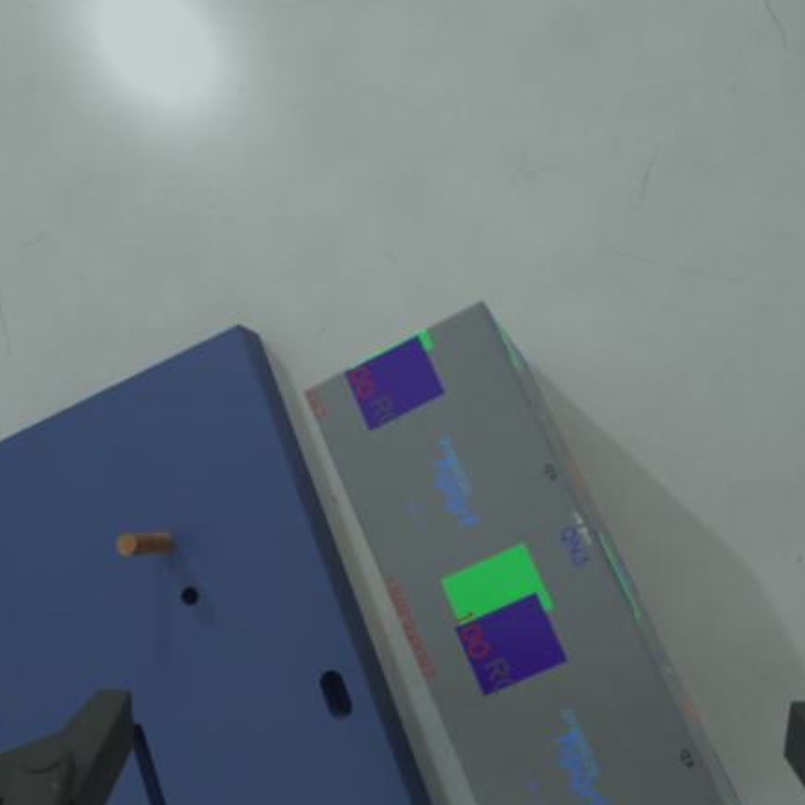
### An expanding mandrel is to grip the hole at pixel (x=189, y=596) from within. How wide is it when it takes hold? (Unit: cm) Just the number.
0.5

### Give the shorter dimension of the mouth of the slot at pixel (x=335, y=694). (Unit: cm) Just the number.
0.6

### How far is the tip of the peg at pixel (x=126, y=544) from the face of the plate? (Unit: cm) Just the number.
1.8

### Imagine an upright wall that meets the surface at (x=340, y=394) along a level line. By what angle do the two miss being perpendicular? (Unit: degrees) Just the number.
0

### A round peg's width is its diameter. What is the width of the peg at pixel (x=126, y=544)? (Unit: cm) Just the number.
0.5

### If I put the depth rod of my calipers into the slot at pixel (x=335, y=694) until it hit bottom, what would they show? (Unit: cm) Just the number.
0.9

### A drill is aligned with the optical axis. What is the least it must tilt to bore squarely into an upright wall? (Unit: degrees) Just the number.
73

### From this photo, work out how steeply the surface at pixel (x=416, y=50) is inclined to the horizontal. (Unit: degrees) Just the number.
0

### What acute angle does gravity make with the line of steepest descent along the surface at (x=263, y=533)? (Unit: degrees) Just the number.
90

